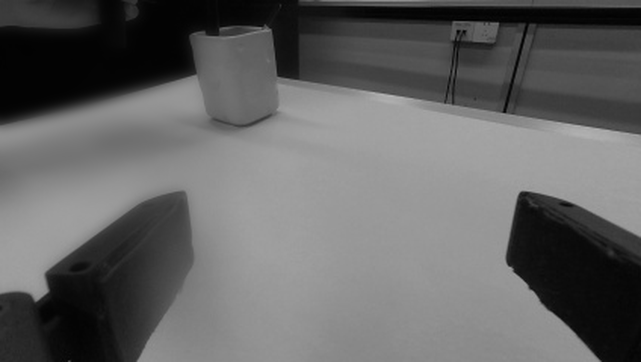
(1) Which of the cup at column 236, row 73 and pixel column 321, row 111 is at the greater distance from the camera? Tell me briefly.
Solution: Pixel column 321, row 111 is further away.
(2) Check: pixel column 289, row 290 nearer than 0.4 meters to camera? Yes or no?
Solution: Yes.
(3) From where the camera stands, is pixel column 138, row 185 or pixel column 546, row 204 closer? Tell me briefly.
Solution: Pixel column 546, row 204 sits closer.
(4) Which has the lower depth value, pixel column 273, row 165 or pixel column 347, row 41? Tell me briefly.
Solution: That would be pixel column 273, row 165.
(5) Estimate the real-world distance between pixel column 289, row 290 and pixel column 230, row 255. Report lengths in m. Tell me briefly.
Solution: Just about 0.053 meters.
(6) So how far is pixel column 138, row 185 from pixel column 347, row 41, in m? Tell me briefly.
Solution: approx 1.484 meters
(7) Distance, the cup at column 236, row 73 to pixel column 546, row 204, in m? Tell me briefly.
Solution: Roughly 0.360 meters in a straight line.
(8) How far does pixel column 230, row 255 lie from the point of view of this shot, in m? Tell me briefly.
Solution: Pixel column 230, row 255 sits about 0.224 meters away.
